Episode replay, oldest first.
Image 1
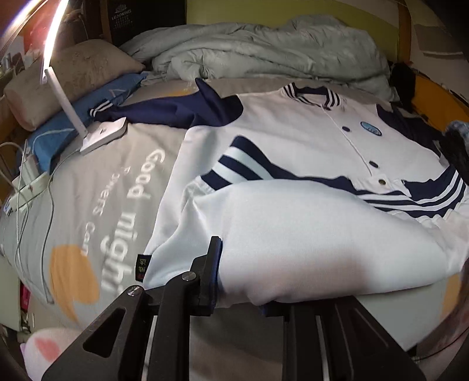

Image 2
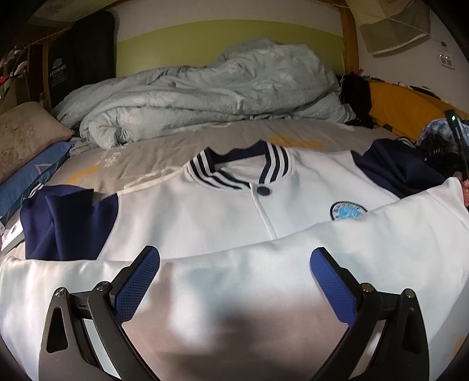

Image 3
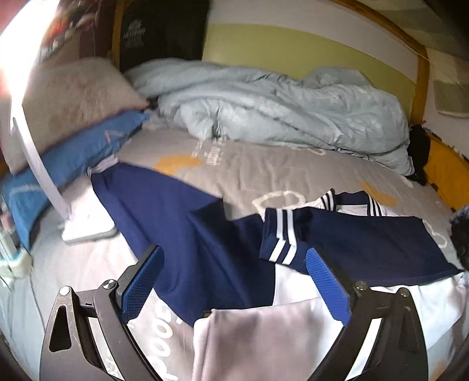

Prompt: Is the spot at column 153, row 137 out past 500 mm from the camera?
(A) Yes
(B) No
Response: A

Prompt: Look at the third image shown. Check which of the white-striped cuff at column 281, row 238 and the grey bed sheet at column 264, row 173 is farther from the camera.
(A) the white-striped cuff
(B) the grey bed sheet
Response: B

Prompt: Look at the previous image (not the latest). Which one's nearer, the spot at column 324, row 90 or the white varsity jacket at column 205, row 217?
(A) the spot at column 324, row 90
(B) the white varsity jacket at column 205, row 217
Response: B

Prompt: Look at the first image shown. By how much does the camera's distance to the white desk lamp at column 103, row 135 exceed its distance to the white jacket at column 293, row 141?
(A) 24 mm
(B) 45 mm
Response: B

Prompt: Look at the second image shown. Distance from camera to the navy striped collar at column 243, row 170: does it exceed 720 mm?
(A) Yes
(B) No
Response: B

